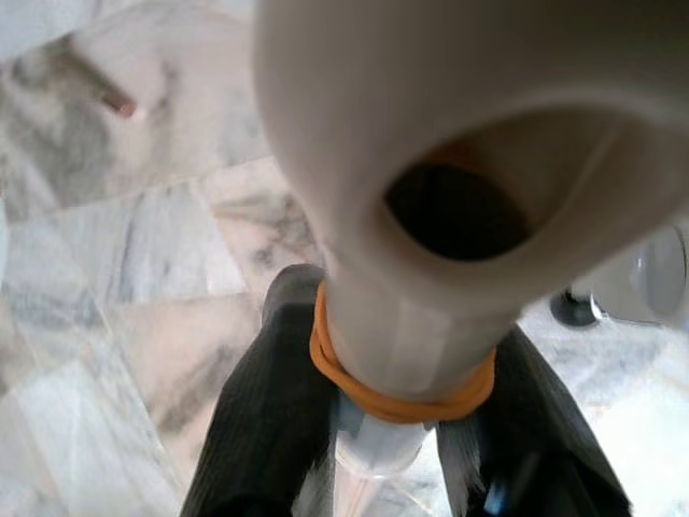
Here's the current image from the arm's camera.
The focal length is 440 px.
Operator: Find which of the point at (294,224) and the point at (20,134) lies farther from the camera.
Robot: the point at (20,134)
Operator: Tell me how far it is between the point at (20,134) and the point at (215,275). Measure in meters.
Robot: approximately 0.517 m
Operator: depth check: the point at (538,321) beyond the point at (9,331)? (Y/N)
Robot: N
